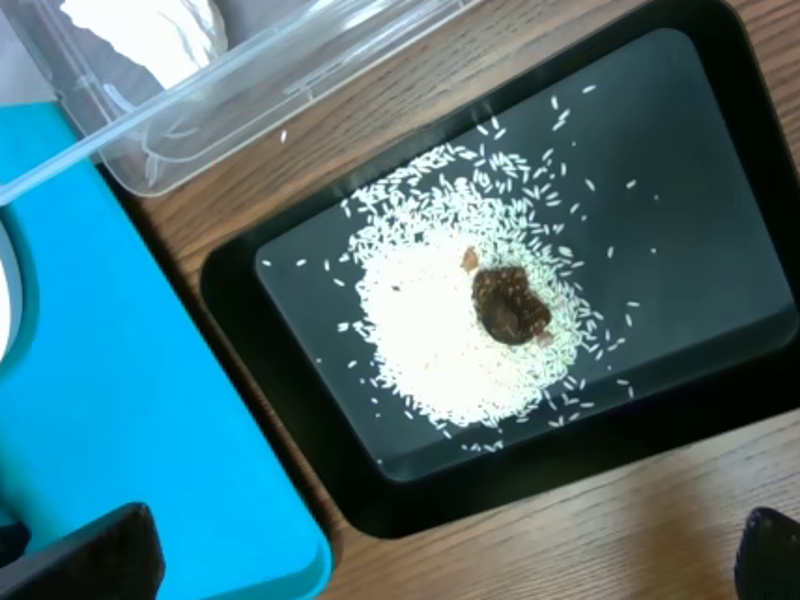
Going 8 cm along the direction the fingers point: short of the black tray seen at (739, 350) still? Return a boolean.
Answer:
True
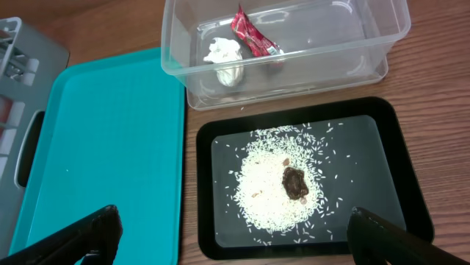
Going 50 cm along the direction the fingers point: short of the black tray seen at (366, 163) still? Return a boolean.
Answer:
False
